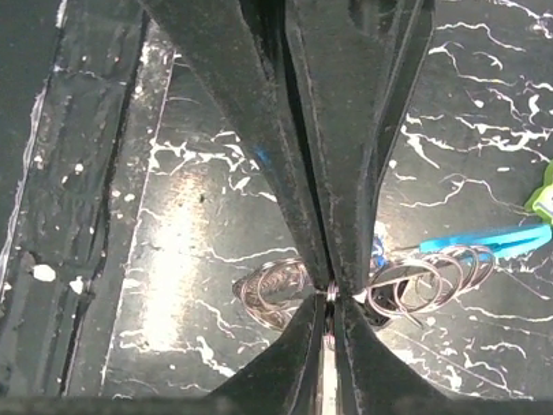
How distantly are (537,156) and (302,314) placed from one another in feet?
1.278

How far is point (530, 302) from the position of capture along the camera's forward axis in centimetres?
43.5

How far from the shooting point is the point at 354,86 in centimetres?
9.7

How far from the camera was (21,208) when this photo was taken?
46.1 cm

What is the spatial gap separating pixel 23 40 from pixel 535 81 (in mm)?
428

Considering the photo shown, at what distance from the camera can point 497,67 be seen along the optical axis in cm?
44.6

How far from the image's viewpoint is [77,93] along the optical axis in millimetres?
465

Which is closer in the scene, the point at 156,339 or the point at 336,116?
the point at 336,116

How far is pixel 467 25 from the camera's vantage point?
1.472ft

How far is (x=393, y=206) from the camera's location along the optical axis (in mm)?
445

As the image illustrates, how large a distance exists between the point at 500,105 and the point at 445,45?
6.9 centimetres

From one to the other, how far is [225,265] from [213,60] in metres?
0.359

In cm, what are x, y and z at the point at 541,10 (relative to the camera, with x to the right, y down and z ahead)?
(22.8, -17.0, 44.6)

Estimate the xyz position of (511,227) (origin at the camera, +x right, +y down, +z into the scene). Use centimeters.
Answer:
(20.1, 1.7, 43.9)

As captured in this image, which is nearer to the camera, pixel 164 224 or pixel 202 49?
pixel 202 49

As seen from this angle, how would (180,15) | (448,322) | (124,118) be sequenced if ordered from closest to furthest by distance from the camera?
(180,15) < (448,322) < (124,118)

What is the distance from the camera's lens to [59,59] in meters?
0.466

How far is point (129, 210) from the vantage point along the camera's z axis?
460 mm

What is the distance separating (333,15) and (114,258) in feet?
1.328

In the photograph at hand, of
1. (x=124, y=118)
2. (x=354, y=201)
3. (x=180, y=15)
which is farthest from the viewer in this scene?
(x=124, y=118)

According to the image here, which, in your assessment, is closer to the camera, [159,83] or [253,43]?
[253,43]

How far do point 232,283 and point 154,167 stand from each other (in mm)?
115

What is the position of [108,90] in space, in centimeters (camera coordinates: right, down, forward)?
(-13.7, -9.6, 46.5)
